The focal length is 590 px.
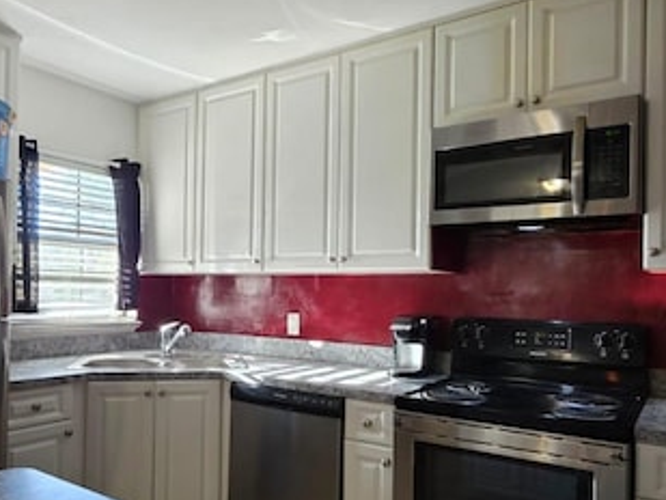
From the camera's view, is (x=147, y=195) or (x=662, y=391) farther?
(x=147, y=195)

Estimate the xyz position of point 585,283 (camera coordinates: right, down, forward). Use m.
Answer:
(1.02, 0.15, 2.47)

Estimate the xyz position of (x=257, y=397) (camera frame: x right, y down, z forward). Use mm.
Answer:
(-341, 665, 2545)

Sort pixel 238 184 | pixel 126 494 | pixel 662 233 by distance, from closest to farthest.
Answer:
1. pixel 662 233
2. pixel 126 494
3. pixel 238 184

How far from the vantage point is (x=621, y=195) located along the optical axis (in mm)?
2117

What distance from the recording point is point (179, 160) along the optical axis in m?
3.48

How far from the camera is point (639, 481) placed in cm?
174

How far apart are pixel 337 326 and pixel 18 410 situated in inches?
62.2

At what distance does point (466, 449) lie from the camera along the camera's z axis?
6.56ft

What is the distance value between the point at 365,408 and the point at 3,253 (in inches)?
57.1

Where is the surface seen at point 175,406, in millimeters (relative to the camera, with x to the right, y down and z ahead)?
(-738, 736, 2642)

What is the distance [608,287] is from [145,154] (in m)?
2.68

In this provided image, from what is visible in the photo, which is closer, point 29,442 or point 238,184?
point 29,442

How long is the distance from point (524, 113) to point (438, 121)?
0.37 meters

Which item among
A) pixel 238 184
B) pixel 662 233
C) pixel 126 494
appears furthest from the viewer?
pixel 238 184

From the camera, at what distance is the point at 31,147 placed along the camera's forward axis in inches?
118

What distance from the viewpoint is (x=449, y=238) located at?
8.75 ft

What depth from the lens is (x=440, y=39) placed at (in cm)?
259

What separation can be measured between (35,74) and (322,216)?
1772 mm

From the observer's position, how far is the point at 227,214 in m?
3.23

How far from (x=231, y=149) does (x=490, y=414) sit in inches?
78.8

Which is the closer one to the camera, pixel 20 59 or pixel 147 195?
pixel 20 59

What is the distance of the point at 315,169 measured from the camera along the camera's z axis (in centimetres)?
291
